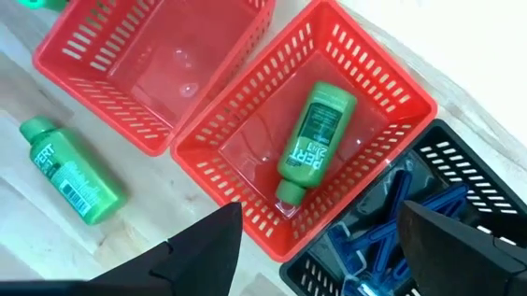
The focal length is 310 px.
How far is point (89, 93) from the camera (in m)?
0.218
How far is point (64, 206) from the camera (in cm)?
26.9
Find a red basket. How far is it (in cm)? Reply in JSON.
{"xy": [402, 89], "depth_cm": 21.3}
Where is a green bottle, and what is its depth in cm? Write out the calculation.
Location: (313, 140)
Edges: (285, 205), (338, 87)
Apparent size = √((338 − 285)² + (205 − 87)²) = 129 px
Actual size ≈ 10.0 cm
Depth = focal length × actual size / apparent size = 310 × 10.0 / 129 = 24.0 cm
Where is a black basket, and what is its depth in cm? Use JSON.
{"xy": [486, 219], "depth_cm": 24.5}
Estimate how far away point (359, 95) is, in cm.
25.7
